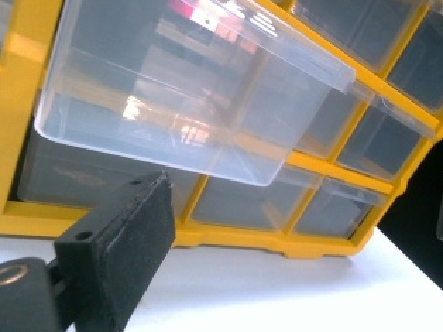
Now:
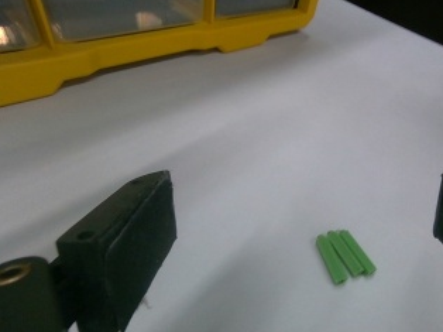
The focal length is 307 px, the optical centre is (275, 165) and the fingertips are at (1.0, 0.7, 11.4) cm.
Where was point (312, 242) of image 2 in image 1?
out of view
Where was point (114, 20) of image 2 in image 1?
[229, 216]
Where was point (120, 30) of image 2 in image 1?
[228, 222]
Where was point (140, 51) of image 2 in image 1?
[233, 240]
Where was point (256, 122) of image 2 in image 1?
out of view
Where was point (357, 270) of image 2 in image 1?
out of view
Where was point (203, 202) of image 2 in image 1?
out of view
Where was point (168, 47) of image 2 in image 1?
[251, 243]
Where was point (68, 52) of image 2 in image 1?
[190, 228]
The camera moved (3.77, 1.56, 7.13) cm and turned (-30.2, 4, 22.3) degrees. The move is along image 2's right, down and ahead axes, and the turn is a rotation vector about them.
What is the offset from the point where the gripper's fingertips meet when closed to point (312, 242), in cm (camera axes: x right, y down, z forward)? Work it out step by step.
Same point in image 1: out of view, so can't triangulate
Estimated depth: about 16.0 cm
Right of the camera = (x - centre x) * depth / focal length = (312 - 275) * 16.0 / 307 = 1.9 cm
Down from the camera = (y - centre y) * depth / focal length = (242 - 165) * 16.0 / 307 = 4.0 cm
Offset = (right, down, depth) - fingertips = (1.9, 4.0, 16.0) - (1.0, 0.7, 11.4) = (0.9, 3.3, 4.6) cm
Is that point where the fingertips would close? no
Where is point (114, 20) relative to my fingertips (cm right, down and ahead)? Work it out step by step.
Same point in image 1: (229, 216)
Lens distortion: small
Without the rotation = (229, 216) rotated by (30.2, -4, -22.3) degrees = (196, 72)
Disparity in x = 196 - 114 = 82 px
Pixels from centre = 196 - 275 = -79 px
Depth = (focal length * move right - pixels from centre * move ahead) / disparity = (307 * 3.77 - (-79) * 7.13) / 82 = (1157.39 - (-563.27)) / 82 = 1720.66 / 82 = 21.0 cm
Right of the camera = (x - centre x) * depth / focal length = (114 - 275) * 21.0 / 307 = -11.0 cm
Down from the camera = (y - centre y) * depth / focal length = (20 - 165) * 21.0 / 307 = -9.9 cm
Offset = (right, down, depth) - fingertips = (-11.0, -9.9, 21.0) - (1.0, 0.7, 11.4) = (-12.0, -10.6, 9.6) cm
Is that point where the fingertips would close? no
